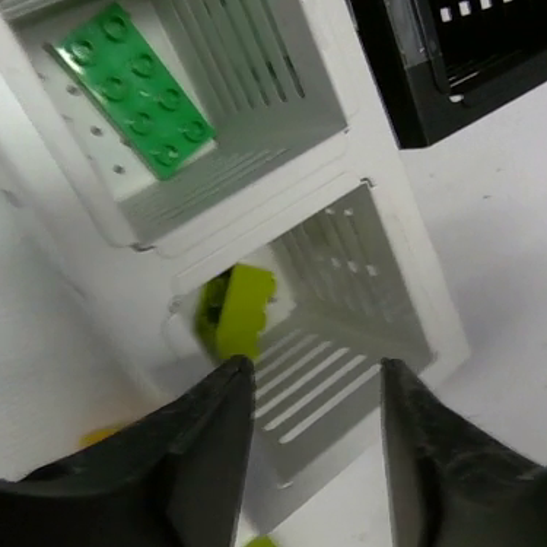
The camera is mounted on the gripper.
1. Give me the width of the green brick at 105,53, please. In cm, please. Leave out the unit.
3.1
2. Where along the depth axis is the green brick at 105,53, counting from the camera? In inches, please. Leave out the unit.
8.8
